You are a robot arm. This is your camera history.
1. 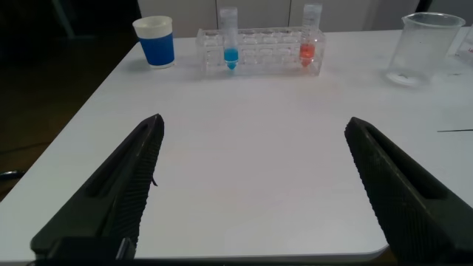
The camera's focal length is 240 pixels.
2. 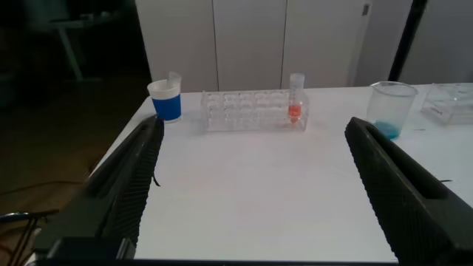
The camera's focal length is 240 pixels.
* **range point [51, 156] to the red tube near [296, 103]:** 200.5 cm
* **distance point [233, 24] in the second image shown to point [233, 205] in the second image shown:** 118.7 cm
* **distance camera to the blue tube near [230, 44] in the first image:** 44.0 cm
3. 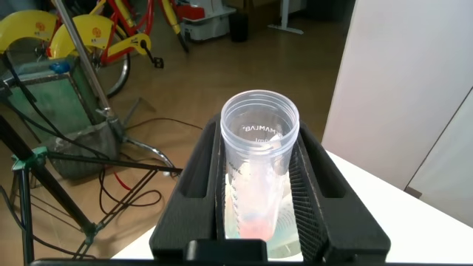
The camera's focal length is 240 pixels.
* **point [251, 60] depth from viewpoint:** 243.2 cm
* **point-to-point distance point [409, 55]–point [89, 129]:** 139.2 cm
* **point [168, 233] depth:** 6.7 cm
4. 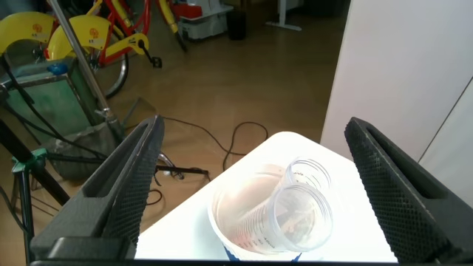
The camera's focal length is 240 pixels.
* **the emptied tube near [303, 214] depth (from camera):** 14.9 cm
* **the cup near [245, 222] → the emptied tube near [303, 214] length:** 3.8 cm
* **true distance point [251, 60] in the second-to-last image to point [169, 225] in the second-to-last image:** 249.1 cm
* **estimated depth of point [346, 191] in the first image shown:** 26.6 cm
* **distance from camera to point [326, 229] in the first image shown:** 23.3 cm
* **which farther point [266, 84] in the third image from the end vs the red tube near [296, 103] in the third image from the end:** point [266, 84] in the third image from the end
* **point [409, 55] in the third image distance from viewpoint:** 73.2 cm
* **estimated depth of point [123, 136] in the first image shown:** 35.3 cm
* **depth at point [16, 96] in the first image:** 199.0 cm
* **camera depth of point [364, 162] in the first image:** 9.5 cm
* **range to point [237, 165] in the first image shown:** 30.1 cm
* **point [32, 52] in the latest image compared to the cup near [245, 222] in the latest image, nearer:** the cup near [245, 222] in the latest image
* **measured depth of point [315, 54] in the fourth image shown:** 235.5 cm
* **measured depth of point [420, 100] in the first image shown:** 39.1 cm
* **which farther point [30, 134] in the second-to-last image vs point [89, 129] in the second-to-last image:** point [30, 134] in the second-to-last image
